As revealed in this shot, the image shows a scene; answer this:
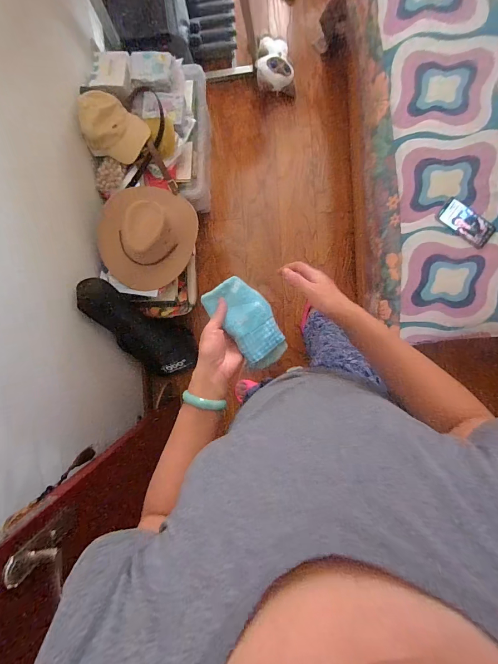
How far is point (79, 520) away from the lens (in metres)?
0.68

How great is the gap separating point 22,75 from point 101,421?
0.97 meters

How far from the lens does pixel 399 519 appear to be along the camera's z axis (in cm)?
21.0

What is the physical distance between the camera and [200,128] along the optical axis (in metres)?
1.13

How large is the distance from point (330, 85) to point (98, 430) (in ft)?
5.47

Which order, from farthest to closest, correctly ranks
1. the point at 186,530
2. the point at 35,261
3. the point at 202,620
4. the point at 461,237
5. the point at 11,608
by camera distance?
the point at 461,237 > the point at 35,261 > the point at 11,608 > the point at 186,530 > the point at 202,620

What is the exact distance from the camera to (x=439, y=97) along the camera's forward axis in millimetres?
909

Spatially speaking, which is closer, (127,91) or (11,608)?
(11,608)

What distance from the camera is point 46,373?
0.85m

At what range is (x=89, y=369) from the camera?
99.8 centimetres

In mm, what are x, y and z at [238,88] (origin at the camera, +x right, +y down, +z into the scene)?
(-48, -1058, 1340)

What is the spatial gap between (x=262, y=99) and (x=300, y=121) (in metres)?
0.19

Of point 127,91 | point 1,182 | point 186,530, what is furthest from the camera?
point 127,91

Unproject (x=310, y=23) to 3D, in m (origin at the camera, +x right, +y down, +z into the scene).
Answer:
(0.281, -1.428, 1.420)

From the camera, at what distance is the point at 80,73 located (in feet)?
3.22

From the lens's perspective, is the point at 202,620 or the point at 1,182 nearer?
the point at 202,620

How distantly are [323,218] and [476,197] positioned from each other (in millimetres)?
581

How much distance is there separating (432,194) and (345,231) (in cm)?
48.1

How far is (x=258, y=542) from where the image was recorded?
0.748 feet

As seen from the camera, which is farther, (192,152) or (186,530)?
(192,152)

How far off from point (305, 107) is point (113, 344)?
129.8 centimetres

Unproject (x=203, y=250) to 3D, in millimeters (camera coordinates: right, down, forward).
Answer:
(-210, -374, 1429)

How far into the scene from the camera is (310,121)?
139.0 cm
